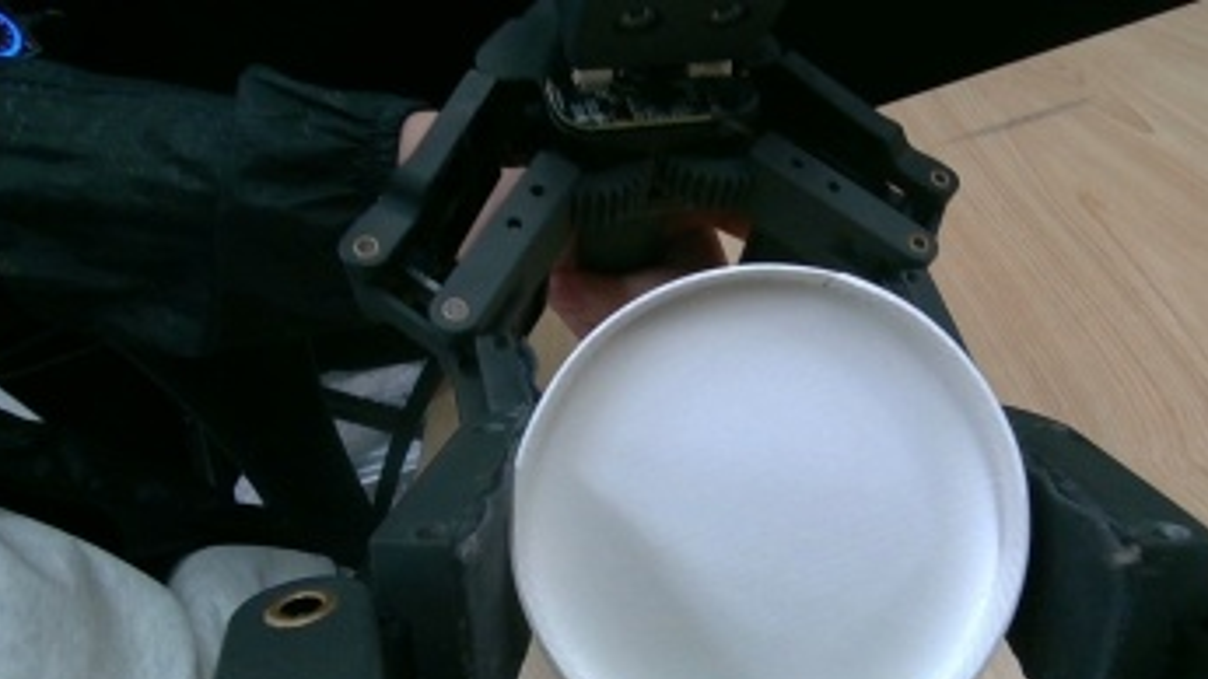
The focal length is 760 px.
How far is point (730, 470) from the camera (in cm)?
8.0
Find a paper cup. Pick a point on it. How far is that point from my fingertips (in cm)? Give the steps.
Where the fingertips would meet: at (755, 464), depth ≈ 11.2 cm
Paper cup: at (772, 516), depth ≈ 7.9 cm
Forward = object depth - fingertip depth = 7.9 - 11.2 = -3.3 cm
Right of the fingertips ≈ -0.1 cm
Down from the fingertips ≈ 0.3 cm
Distance = √(forward² + right² + down²) = √((-3.3)² + (-0.1)² + 0.3²) = 3.3 cm
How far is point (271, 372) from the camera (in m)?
0.45
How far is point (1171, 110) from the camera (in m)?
0.40
